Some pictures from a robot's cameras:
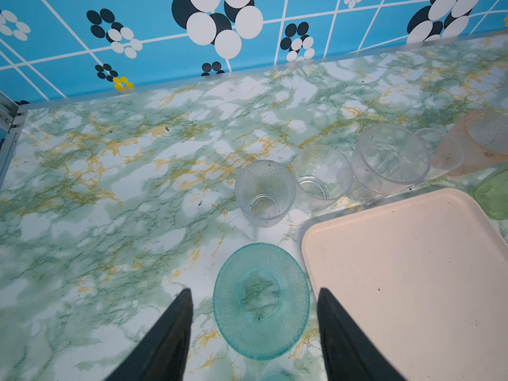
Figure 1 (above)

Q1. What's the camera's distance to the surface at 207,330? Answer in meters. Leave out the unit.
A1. 0.273

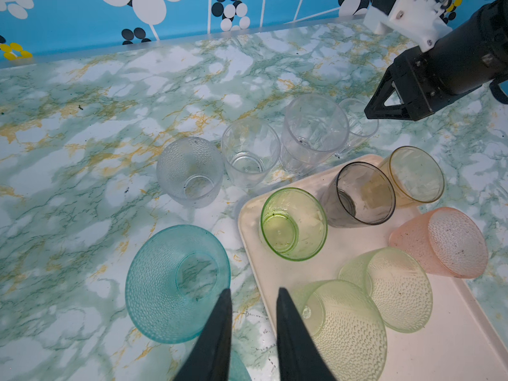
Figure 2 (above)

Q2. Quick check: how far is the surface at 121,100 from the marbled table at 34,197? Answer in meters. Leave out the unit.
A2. 0.174

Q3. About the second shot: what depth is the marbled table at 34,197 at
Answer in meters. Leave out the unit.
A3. 0.281

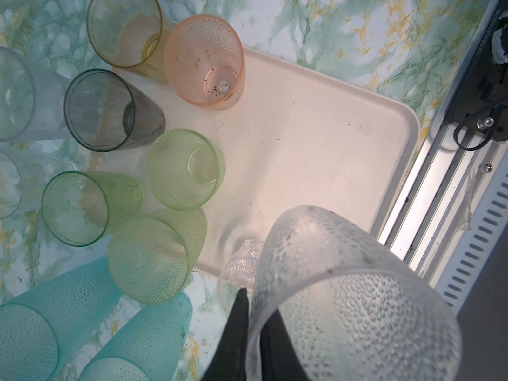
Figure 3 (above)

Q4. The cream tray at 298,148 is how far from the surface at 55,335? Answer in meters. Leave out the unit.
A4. 0.298

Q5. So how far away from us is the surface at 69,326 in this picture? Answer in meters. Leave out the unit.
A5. 0.212

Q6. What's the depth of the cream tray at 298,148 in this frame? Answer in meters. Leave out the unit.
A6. 0.266

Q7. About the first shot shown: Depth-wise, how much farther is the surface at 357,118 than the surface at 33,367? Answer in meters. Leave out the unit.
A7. 0.130

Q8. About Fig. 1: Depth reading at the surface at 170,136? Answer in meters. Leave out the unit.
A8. 0.382

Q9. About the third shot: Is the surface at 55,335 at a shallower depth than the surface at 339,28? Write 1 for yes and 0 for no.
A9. 1

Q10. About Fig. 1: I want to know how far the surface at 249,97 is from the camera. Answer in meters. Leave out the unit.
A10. 0.415

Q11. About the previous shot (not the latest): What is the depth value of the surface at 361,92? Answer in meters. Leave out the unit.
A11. 0.410

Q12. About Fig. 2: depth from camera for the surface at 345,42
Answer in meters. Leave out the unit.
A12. 0.450

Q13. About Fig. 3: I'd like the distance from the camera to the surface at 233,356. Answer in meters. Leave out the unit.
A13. 0.063

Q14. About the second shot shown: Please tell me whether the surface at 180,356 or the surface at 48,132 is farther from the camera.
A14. surface at 48,132

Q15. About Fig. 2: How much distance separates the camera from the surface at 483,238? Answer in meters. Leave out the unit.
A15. 0.251

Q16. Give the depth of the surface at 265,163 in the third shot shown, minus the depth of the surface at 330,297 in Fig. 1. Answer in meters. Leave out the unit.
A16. 0.183

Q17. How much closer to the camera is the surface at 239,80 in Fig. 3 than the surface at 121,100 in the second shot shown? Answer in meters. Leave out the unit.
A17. 0.154

